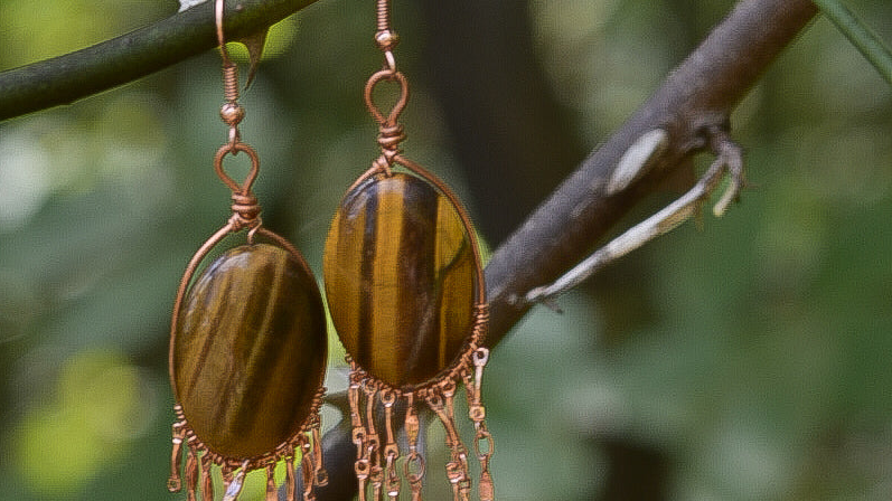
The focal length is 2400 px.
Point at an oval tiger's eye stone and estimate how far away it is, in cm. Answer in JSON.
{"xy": [250, 350], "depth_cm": 28.3}
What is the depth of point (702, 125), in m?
0.29
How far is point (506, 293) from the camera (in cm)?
30.7
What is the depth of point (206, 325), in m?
0.29
